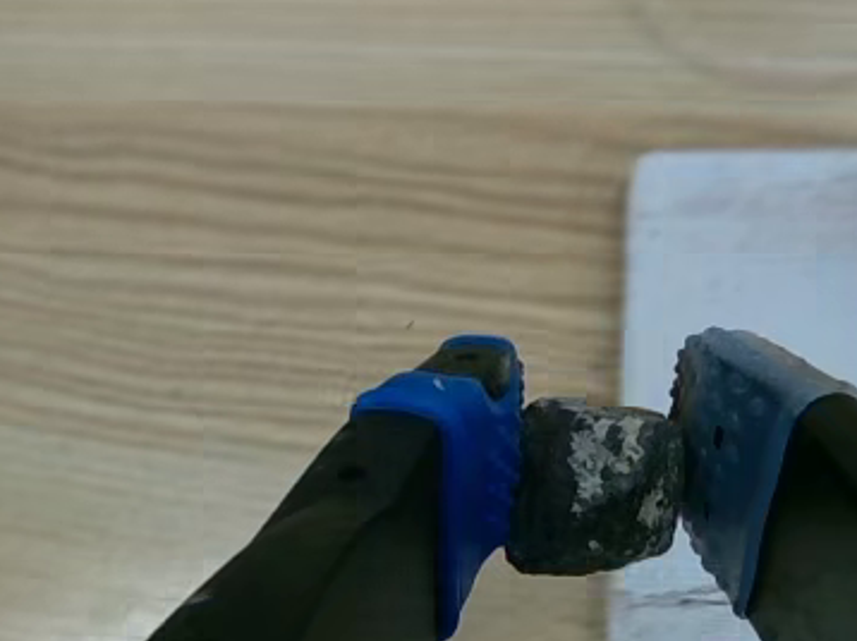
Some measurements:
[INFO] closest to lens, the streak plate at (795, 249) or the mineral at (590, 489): The mineral
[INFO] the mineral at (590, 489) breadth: 0.8 inches
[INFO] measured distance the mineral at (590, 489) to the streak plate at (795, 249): 2.9 inches
